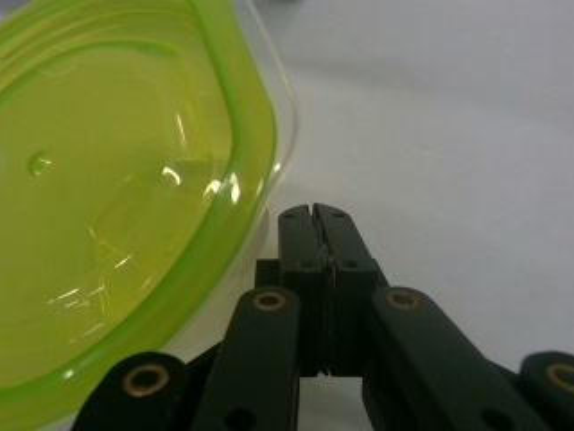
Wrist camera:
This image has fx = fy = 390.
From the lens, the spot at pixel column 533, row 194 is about 12.3 cm away.
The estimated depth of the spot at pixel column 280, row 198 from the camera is 12.8 cm.
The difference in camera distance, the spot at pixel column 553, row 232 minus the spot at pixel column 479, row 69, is -2.6 cm.
